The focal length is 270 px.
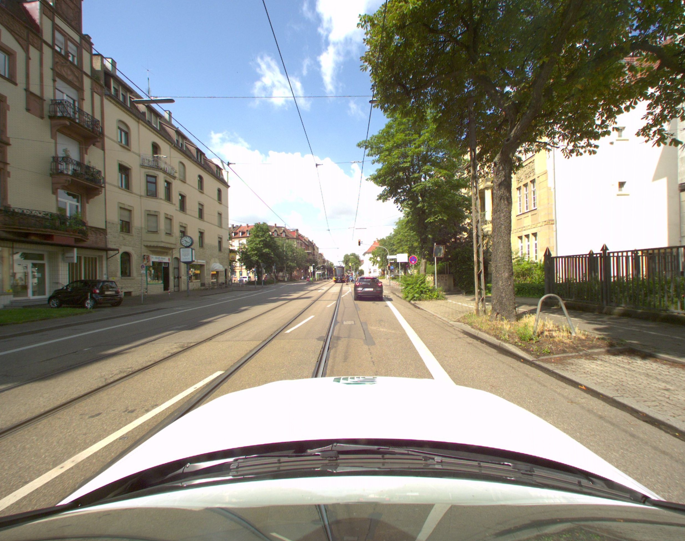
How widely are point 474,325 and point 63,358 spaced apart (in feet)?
31.4

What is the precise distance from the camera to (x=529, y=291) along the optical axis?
16.5 m

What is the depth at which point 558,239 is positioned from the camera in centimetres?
1842

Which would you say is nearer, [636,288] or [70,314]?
[636,288]

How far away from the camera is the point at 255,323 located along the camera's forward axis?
29.8 ft

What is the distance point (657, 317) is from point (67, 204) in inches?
1140

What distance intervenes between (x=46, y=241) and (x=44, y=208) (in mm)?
2067

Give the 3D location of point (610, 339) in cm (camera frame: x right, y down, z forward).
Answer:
(553, 140, 533)

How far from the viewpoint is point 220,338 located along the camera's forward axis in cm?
687

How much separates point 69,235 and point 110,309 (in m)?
6.09

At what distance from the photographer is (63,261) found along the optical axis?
685 inches

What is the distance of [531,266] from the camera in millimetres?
19179

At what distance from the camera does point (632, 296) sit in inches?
321

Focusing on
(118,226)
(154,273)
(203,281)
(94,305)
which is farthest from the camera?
(203,281)

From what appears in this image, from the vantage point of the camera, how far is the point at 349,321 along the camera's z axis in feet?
29.8

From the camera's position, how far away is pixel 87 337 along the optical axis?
7.80 meters

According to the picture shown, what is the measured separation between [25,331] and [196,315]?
4.85 m

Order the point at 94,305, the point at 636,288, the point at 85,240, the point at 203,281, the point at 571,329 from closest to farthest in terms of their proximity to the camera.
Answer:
1. the point at 571,329
2. the point at 636,288
3. the point at 94,305
4. the point at 85,240
5. the point at 203,281

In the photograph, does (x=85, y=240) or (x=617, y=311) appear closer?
(x=617, y=311)

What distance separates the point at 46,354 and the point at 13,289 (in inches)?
559

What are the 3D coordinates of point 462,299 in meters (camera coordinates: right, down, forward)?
(6.80, 1.62, 15.03)

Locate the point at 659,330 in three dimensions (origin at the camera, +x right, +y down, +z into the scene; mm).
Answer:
(7314, 1371, 5941)

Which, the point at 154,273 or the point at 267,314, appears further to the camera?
the point at 154,273
